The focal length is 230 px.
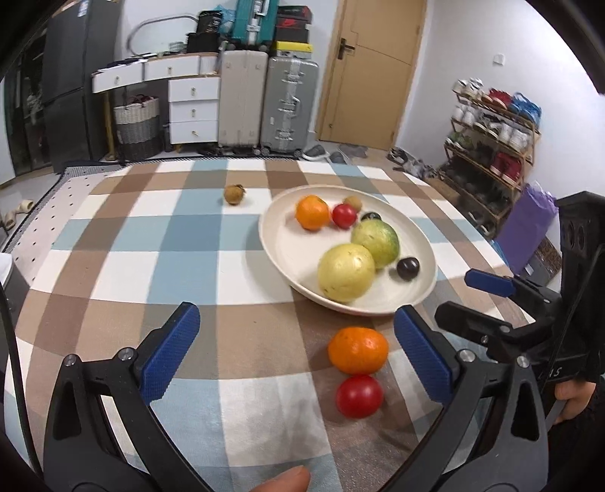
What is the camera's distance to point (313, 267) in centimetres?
22.7

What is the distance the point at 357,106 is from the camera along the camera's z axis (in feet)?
6.329

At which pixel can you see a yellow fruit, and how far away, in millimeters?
(346, 273), 171 millimeters

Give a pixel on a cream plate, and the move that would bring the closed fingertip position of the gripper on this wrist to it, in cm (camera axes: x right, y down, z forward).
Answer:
[287,250], offset (-0.8, -2.1, 10.9)

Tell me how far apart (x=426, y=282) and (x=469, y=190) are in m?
1.492

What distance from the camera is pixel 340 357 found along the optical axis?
0.437 ft

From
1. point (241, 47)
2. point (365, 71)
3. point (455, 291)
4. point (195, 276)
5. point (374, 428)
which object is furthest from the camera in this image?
point (365, 71)

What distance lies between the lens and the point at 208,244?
0.233 metres

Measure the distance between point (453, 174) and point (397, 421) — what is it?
5.680 ft

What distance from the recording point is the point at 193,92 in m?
1.188

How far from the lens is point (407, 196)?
1.313 ft

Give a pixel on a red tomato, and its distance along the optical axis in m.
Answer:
[344, 216], 0.267 m

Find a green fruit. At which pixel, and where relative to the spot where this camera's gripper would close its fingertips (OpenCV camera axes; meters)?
(376, 238), offset (0.074, -0.033, 0.075)

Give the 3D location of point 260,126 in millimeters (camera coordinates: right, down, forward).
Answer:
(-248, -774, 1485)

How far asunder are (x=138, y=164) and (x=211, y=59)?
1.281 meters

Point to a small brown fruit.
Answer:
[234, 194]

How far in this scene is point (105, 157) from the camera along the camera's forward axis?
1320 mm

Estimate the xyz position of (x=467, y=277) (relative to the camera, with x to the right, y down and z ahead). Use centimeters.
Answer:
(17.8, 4.1, 19.1)

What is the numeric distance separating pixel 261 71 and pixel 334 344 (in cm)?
157.8

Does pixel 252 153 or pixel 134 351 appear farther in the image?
pixel 252 153

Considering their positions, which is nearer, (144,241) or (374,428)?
(374,428)

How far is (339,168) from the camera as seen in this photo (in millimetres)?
444
